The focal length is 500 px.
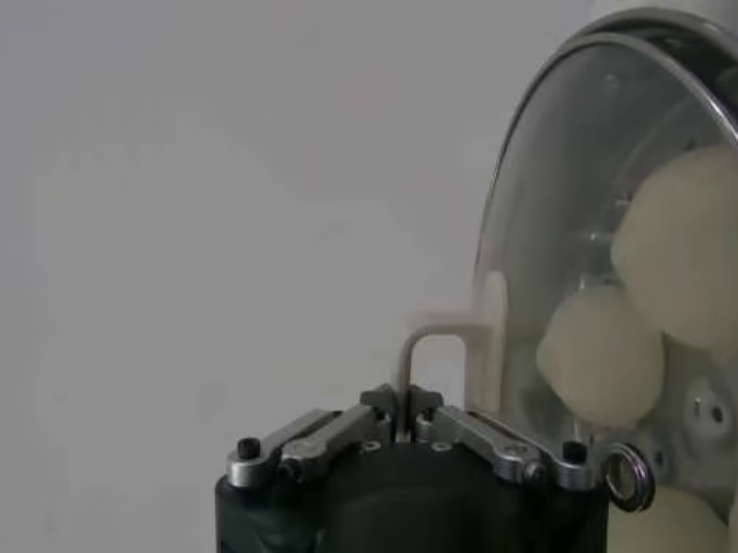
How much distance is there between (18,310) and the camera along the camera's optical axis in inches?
18.27

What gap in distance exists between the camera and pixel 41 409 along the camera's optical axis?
0.48m

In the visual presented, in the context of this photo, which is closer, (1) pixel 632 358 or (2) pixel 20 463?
(1) pixel 632 358

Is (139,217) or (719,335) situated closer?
(719,335)

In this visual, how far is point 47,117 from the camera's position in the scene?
438 millimetres

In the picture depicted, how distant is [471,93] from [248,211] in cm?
23.2

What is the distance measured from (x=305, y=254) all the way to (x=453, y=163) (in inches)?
6.44

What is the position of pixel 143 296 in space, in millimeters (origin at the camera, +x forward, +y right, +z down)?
(469, -214, 19)

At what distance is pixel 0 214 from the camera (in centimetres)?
44.9

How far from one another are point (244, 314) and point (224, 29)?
0.26 m

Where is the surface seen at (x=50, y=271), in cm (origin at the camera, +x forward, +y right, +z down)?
(46.0, -29.8, -0.5)

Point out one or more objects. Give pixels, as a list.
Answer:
- glass lid (549, 196)

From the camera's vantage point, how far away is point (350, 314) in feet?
1.58

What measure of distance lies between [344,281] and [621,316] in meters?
0.28

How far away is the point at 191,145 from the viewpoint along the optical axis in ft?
1.47

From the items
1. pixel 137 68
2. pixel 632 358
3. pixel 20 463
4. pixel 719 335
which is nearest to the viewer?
pixel 719 335

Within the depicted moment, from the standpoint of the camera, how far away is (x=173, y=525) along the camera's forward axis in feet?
1.66

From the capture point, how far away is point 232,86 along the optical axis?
440 millimetres
